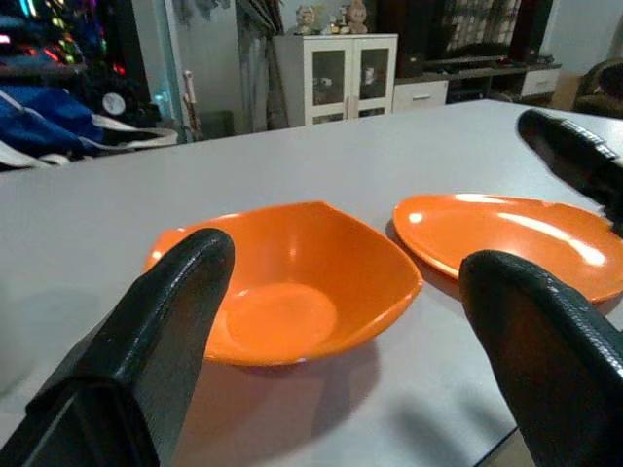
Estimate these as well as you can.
From where this photo was taken, how far away is the spot at pixel <439, 194>? Round it. Spell it out.
=> fifty-two centimetres
Report the point-to-point distance between the bowl at pixel <292, 282> and the spot at pixel <453, 442>. Round it. Spell it out.
=> seventeen centimetres
Work out how far the spot at pixel <16, 439> is from the camera's viewpoint. Round it. Spell it out.
=> five centimetres
